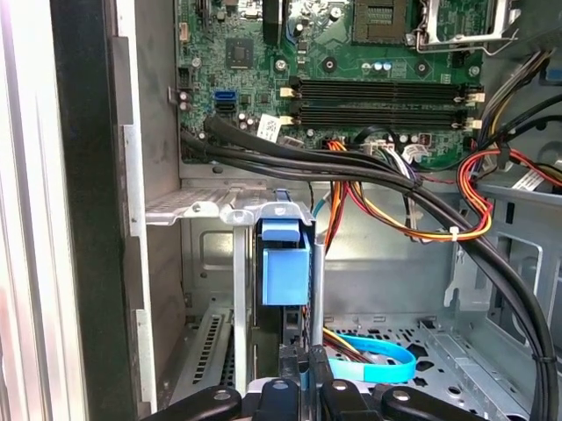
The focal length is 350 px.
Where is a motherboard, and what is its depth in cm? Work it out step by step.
Pixel: (320, 69)
Opposite edges: (178, 84), (479, 84)
Size in pixels = 479 - 178 = 301 px
Physical size ≈ 24.3 cm
Depth = focal length * physical size / size in pixels = 350 * 24.3 / 301 = 28.3 cm
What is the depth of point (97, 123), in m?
0.128
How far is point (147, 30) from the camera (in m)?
0.213
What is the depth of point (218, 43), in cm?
27.1
